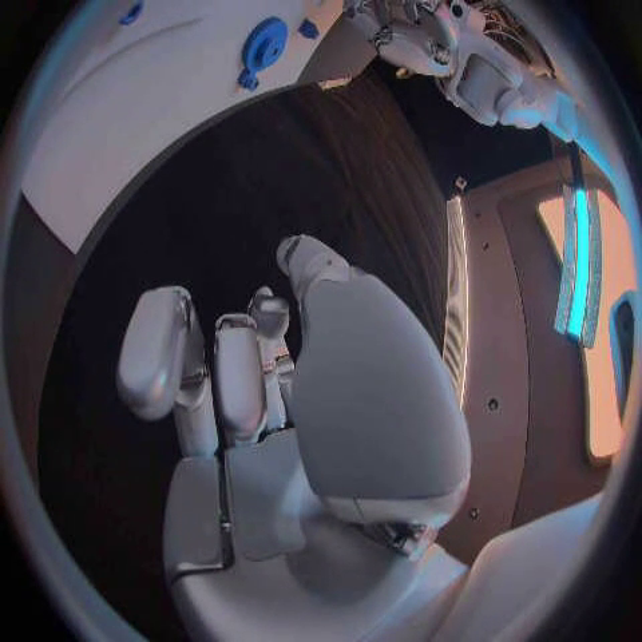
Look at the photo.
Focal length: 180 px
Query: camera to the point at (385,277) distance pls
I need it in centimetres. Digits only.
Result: 100.5
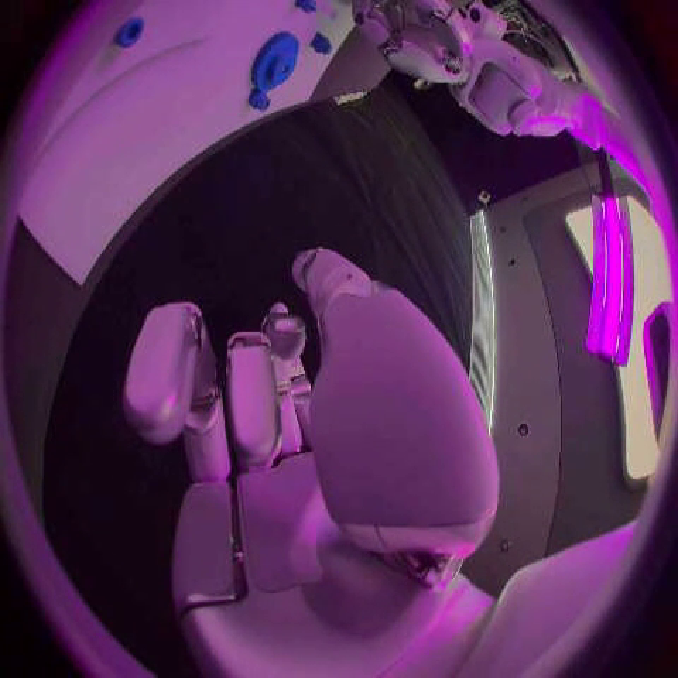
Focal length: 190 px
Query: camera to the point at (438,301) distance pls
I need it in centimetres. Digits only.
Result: 122.3
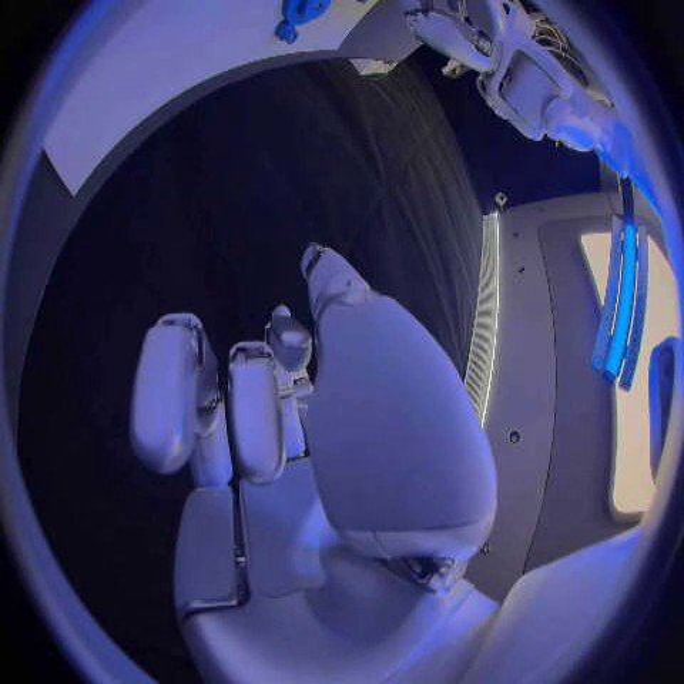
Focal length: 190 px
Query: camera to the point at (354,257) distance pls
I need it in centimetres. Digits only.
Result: 76.0
